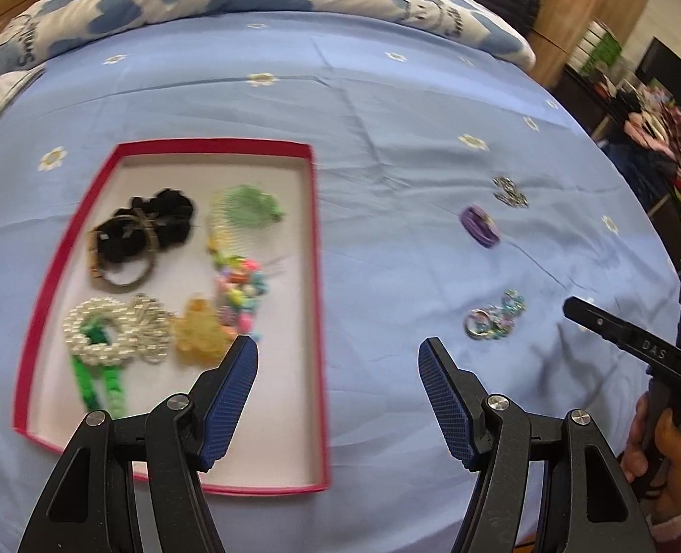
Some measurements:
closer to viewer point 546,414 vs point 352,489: point 352,489
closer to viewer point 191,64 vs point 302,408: point 302,408
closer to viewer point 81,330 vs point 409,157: point 81,330
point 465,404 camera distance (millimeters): 77
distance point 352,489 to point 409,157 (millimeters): 342
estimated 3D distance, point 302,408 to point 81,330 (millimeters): 160
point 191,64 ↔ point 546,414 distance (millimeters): 659
